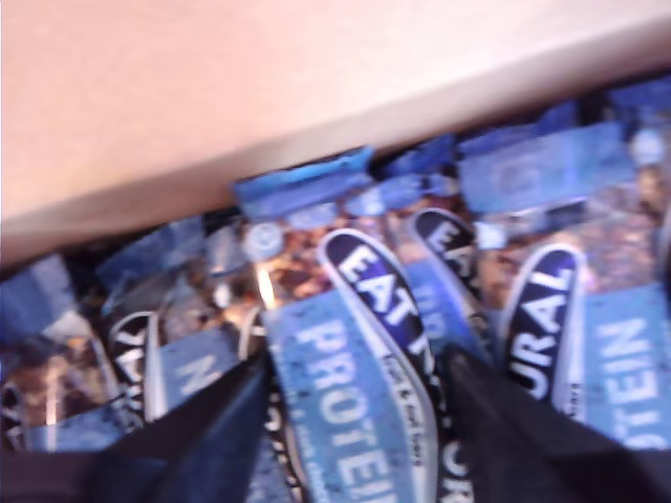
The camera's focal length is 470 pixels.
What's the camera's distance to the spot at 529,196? 11.9 cm
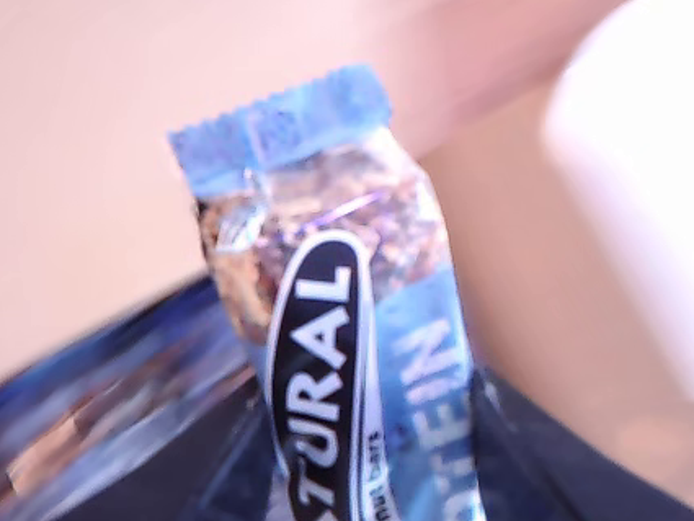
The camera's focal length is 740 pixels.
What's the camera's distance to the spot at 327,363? 11.2 cm
